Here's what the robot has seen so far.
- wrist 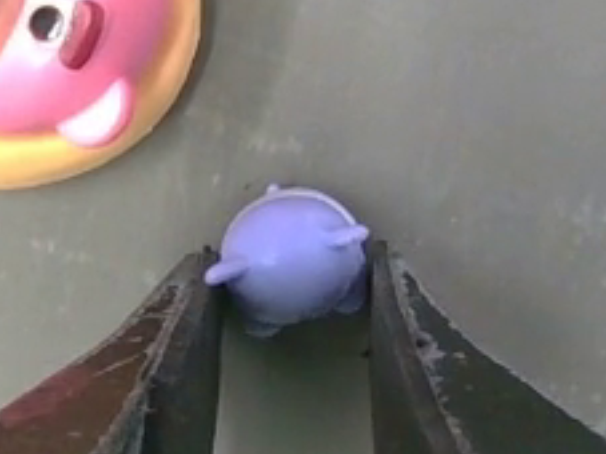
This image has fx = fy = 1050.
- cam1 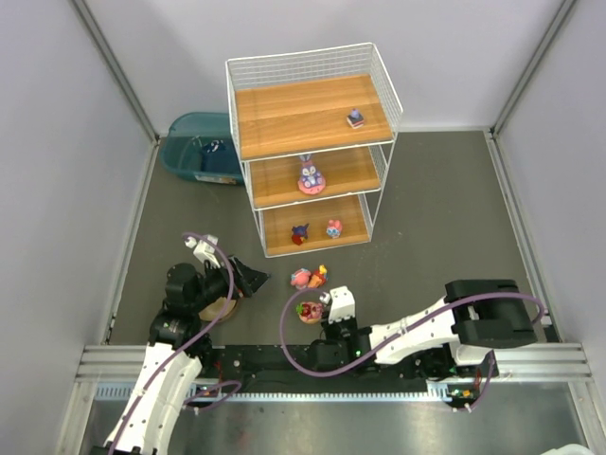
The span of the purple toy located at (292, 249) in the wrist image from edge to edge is 0.020m.
